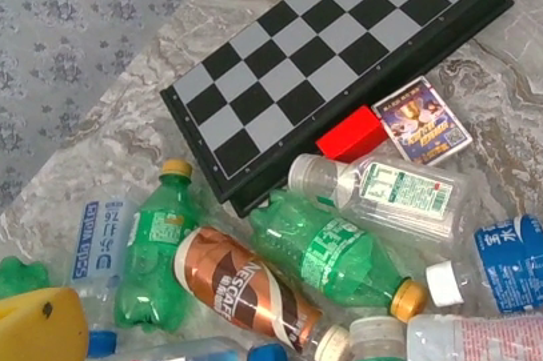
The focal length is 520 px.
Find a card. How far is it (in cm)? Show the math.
Pixel: (420, 124)
Edge pixels: (394, 141), (448, 108)
Size in pixels = √((448 − 394)² + (141 − 108)²) = 63 px
Physical size ≈ 5.9 cm
Distance from the camera = focal length × physical size ÷ size in pixels = 520 × 5.9 ÷ 63 = 48.7 cm
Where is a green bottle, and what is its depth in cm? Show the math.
Pixel: (320, 248)
Edge pixels: (256, 210), (422, 310)
Size in pixels = √((422 − 256)² + (310 − 210)²) = 194 px
Physical size ≈ 15.8 cm
Distance from the camera = focal length × physical size ÷ size in pixels = 520 × 15.8 ÷ 194 = 42.4 cm
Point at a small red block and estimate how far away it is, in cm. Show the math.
Pixel: (358, 135)
Edge pixels: (328, 158), (378, 118)
Size in pixels = √((378 − 328)² + (158 − 118)²) = 64 px
Physical size ≈ 6.0 cm
Distance from the camera = focal length × physical size ÷ size in pixels = 520 × 6.0 ÷ 64 = 48.8 cm
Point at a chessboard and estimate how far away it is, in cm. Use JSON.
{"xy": [396, 4], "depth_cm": 53.9}
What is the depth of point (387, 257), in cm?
40.4
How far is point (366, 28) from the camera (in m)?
0.537
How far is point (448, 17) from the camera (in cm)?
50.7
